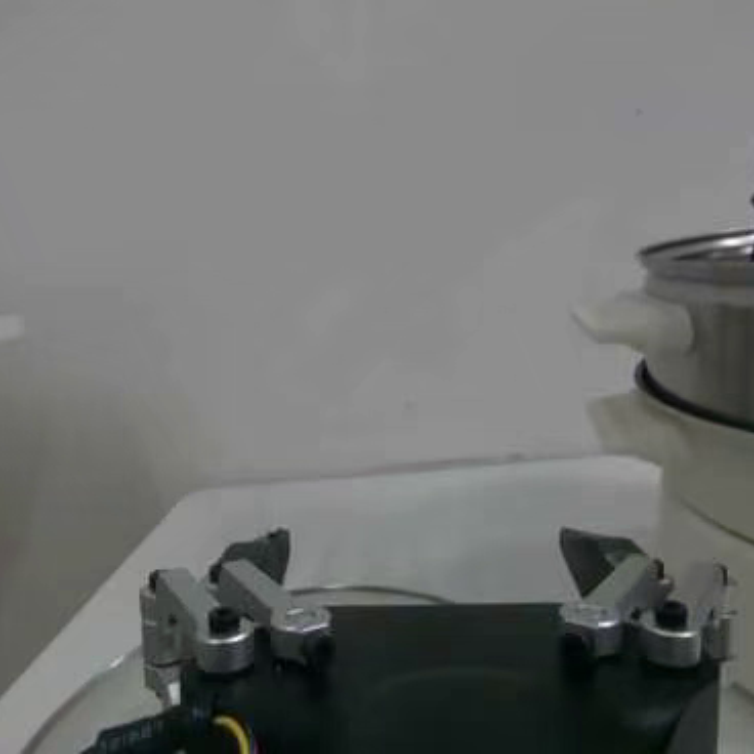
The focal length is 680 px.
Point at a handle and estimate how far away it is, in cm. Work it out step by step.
Position in the image: (642, 322)
Opposite edges: (578, 322), (691, 322)
Span in the image = 691 − 578 = 113 px
Actual span ≈ 5.4 cm
Depth = focal length × actual span / span in the image = 680 × 5.4 / 113 = 32.5 cm
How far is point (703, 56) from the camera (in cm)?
59.8
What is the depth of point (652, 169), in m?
0.623
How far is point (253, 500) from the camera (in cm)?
66.8
